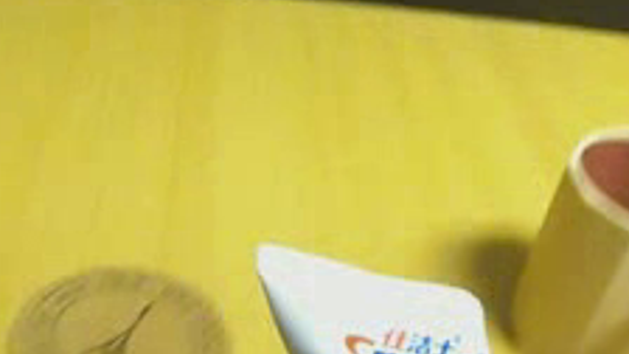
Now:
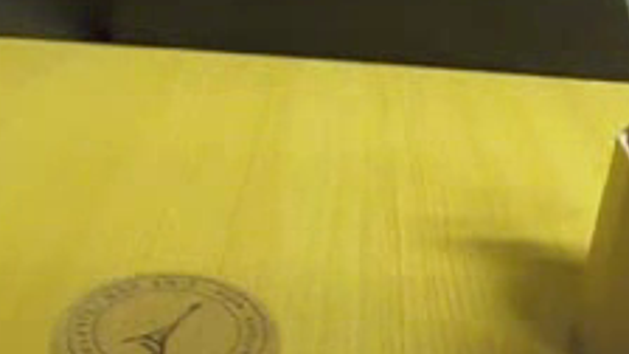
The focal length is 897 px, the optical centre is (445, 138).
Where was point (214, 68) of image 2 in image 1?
[136, 12]
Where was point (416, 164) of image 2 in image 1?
[347, 133]
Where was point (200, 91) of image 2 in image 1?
[123, 41]
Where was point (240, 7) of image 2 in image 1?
out of view
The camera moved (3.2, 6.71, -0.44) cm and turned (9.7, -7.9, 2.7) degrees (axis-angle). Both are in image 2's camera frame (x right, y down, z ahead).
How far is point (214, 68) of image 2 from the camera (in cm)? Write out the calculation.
Same point in image 1: (136, 12)
Lens distortion: too large to triangulate
Depth: about 60.8 cm
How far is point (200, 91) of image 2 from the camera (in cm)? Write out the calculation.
Same point in image 1: (123, 41)
Lens distortion: too large to triangulate
Depth: about 56.9 cm
